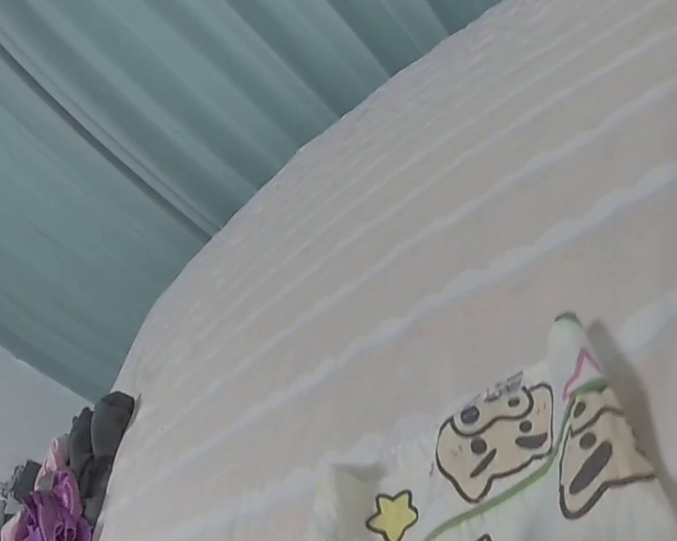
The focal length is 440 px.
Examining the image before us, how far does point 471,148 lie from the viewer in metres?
0.344

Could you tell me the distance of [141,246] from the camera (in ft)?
5.893

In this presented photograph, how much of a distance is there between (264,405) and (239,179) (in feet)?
4.329

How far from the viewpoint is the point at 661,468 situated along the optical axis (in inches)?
3.53

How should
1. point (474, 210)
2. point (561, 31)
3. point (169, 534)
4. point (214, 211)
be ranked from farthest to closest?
point (214, 211) > point (561, 31) > point (169, 534) > point (474, 210)

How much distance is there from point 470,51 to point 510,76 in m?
0.264

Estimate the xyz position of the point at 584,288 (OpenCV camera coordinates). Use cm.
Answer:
(9.7, 0.5, 15.8)

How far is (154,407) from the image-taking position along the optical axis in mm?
664

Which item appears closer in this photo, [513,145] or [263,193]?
[513,145]

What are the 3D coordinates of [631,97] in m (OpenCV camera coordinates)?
(0.167, -0.114, 0.221)

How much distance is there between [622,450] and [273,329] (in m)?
0.363

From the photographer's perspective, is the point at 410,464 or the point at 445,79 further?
the point at 445,79

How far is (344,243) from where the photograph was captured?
42.3cm

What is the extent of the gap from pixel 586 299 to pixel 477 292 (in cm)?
6.6

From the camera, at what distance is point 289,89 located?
1.351m

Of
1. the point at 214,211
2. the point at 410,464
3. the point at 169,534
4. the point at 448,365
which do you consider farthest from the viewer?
the point at 214,211

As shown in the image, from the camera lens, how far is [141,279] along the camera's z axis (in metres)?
1.892

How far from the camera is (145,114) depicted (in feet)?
4.851

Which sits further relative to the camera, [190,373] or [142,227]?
[142,227]

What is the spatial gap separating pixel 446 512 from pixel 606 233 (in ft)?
0.442

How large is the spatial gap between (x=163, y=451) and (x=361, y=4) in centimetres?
115.9

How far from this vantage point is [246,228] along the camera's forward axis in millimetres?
984

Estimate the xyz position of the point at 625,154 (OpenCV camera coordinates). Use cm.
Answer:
(14.0, -6.5, 19.1)
